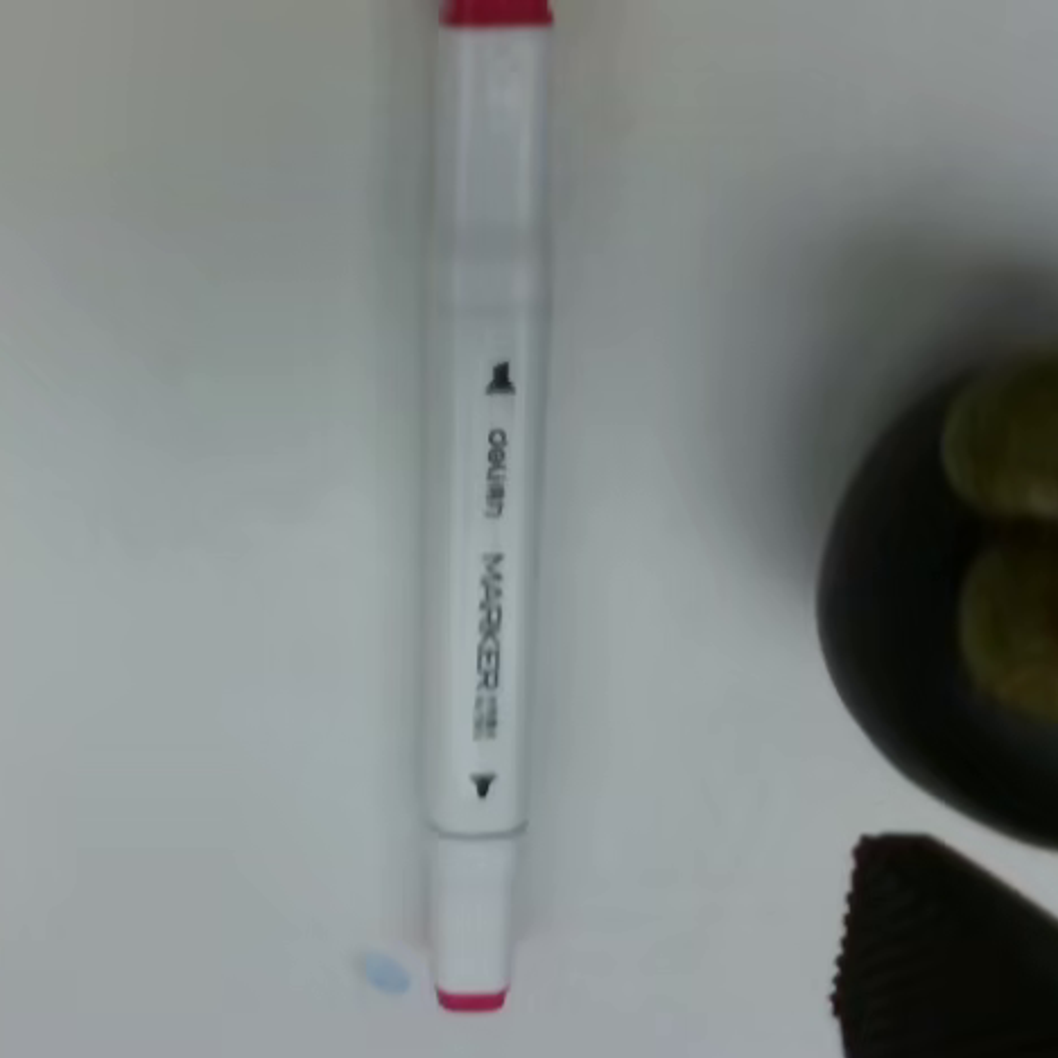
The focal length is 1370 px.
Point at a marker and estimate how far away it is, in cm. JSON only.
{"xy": [482, 521], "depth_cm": 17.7}
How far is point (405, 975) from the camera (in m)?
0.224
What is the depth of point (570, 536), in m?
0.194
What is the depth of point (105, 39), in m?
0.161
